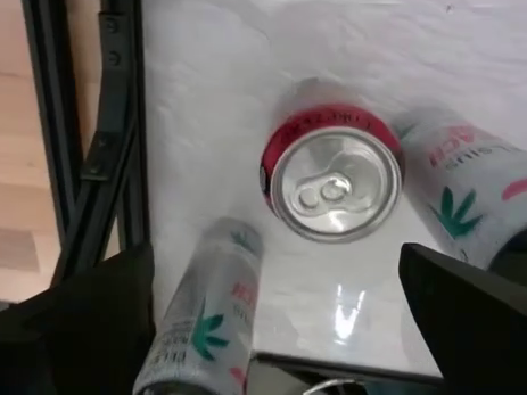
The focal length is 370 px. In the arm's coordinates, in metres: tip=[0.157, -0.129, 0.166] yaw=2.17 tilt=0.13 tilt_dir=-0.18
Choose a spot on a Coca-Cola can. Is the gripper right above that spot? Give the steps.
Coca-Cola can: at (331, 156)
Spot straight below the gripper: (275, 190)
Error right in the picture ≈ 0.021 m
Error up in the picture ≈ 0.015 m
Picture right, in the arm's axes = (cos(yaw), sin(yaw)) = (cos(2.17), sin(2.17)) = (-0.564, 0.826)
Picture up, in the arm's axes = (-sin(yaw), cos(yaw)) = (-0.826, -0.564)
Move = error right · picture right + error up · picture up = 0.021 · (-0.564, 0.826) + 0.015 · (-0.826, -0.564) = (-0.024, 0.009) m
Target = tip + move = (0.157, -0.129) + (-0.024, 0.009) = (0.133, -0.120) m
Distance to move = √((-0.024)² + 0.009²) = 0.026 m
Lined up (within 0.02 m)? 0.026 ≥ 0.02, so no
